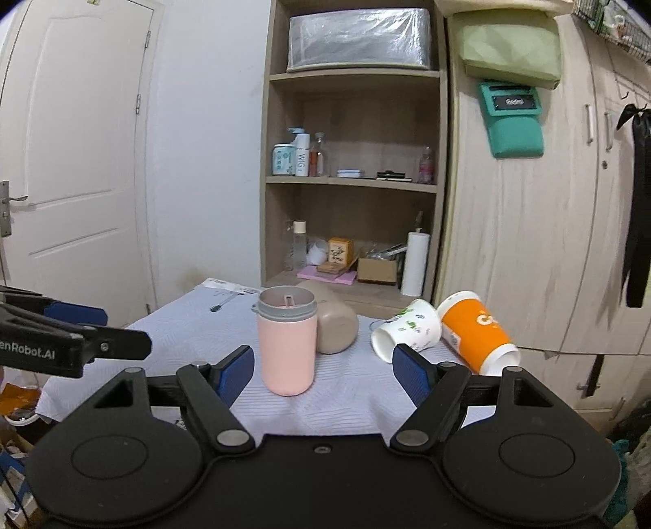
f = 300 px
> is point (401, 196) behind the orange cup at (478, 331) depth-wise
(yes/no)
yes
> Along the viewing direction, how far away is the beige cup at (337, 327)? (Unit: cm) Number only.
38.7
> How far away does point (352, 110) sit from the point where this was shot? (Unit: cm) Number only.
91.1
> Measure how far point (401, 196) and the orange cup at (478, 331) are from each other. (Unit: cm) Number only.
69.3
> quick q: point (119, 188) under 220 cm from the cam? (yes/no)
yes
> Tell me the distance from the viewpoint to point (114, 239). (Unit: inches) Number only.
46.7
